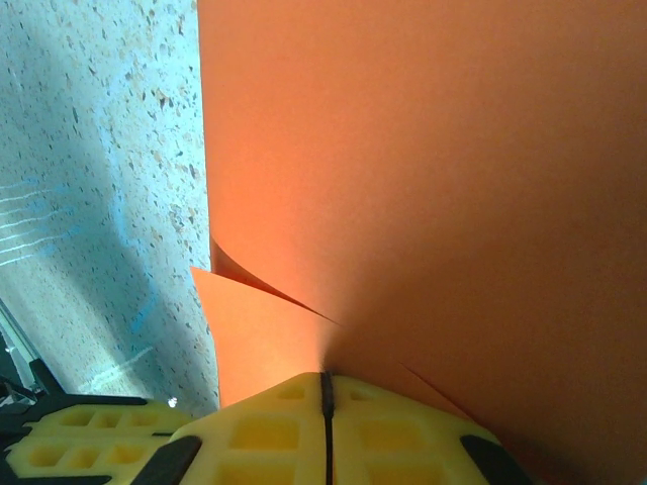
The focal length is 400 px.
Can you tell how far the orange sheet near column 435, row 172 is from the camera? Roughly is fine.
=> about 6 cm
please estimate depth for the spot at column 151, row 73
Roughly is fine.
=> about 10 cm
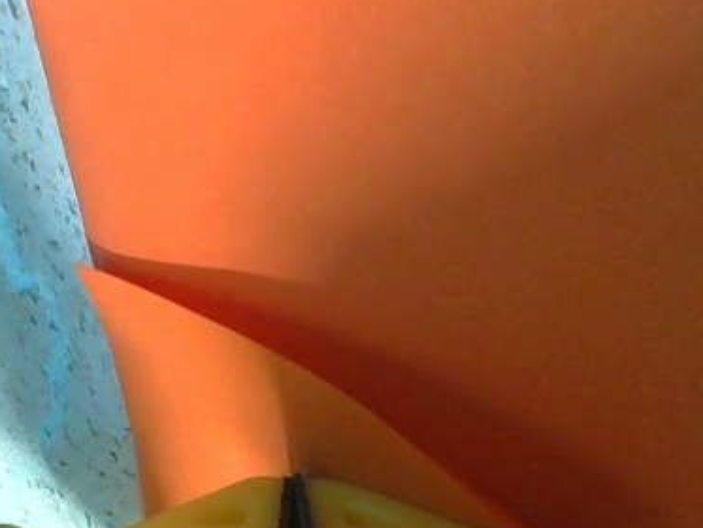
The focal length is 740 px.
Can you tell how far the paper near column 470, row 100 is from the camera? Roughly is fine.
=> about 6 cm
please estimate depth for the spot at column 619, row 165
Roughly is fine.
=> about 5 cm
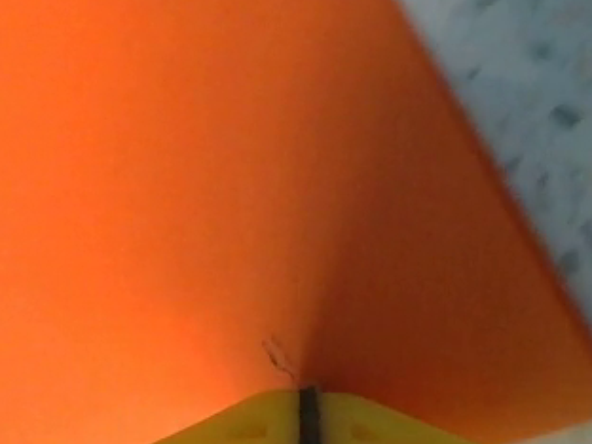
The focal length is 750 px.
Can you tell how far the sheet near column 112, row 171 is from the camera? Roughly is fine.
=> about 10 cm
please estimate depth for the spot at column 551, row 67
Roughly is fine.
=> about 8 cm
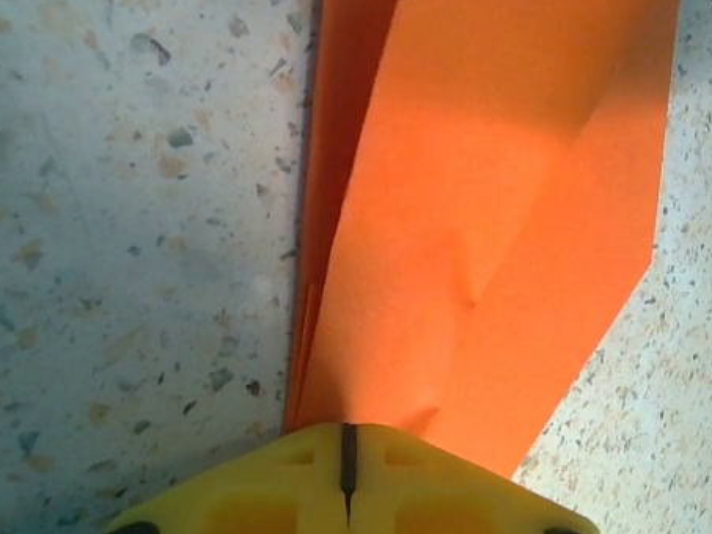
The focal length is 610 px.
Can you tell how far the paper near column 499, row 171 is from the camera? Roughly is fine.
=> about 10 cm
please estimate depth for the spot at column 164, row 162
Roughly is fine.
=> about 7 cm
